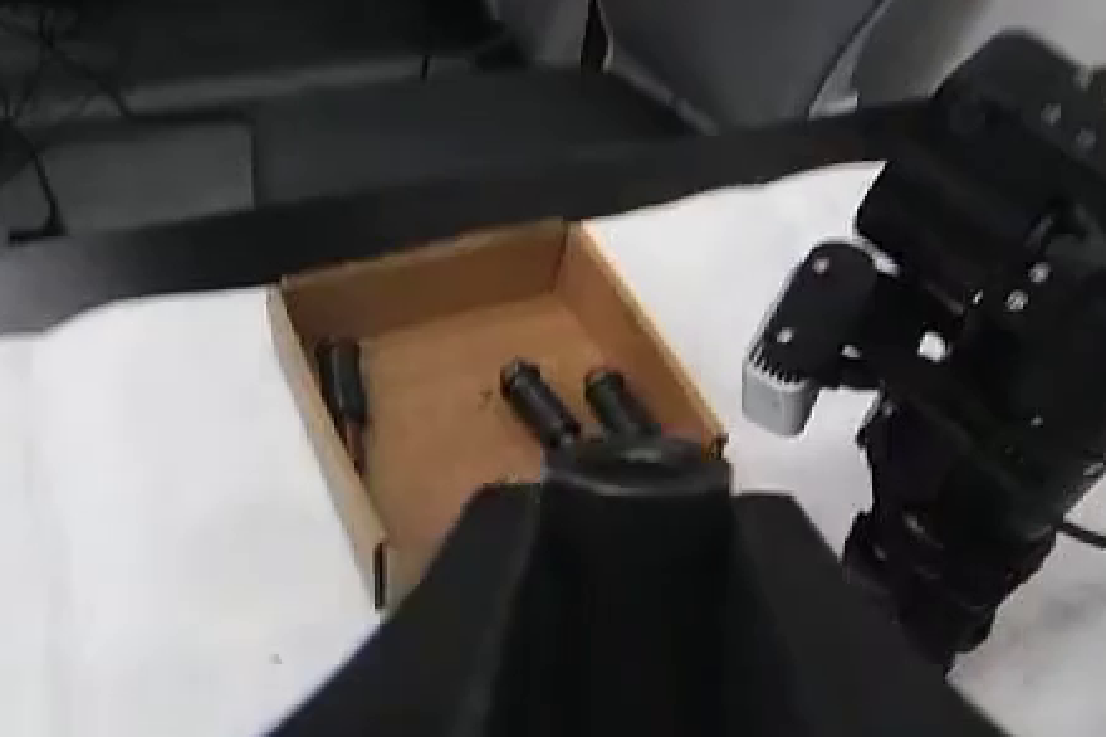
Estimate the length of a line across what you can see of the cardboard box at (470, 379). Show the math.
Actual span ≈ 16.1 cm
Edges: (317, 451), (636, 302)
Apparent span = √((636 - 317)² + (451 - 302)²) = 352 px
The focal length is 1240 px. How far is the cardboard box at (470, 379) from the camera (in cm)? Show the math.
Depth = focal length × actual span / apparent span = 1240 × 16.1 / 352 = 56.7 cm
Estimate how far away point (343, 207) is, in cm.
67.5
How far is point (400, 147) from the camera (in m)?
1.25
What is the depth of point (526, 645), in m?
0.10
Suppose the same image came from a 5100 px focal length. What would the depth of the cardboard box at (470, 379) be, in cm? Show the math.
Depth = focal length × actual span / apparent span = 5100 × 16.1 / 352 = 233.3 cm
